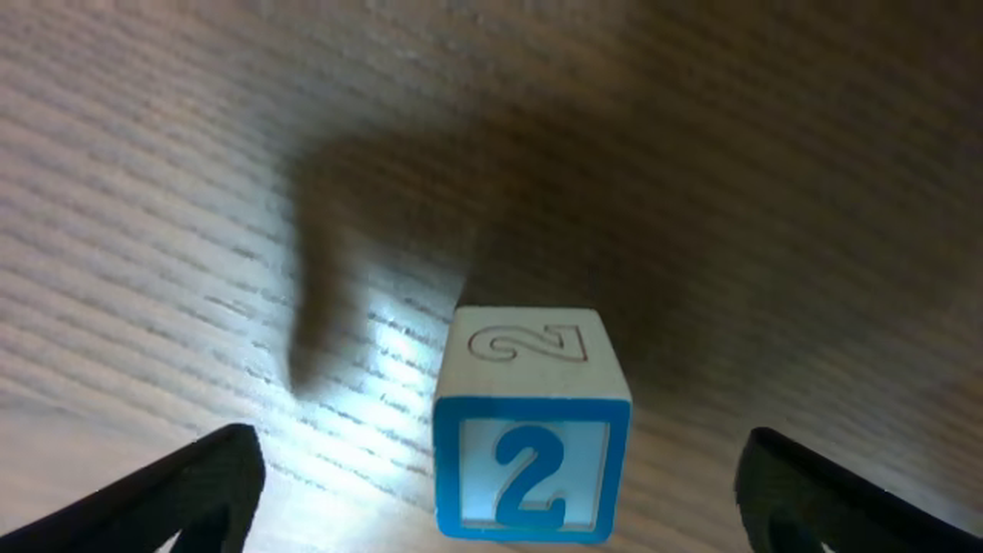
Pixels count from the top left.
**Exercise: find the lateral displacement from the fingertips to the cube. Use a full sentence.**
The lateral move that lines the hand up with the cube is 0.7 cm right.

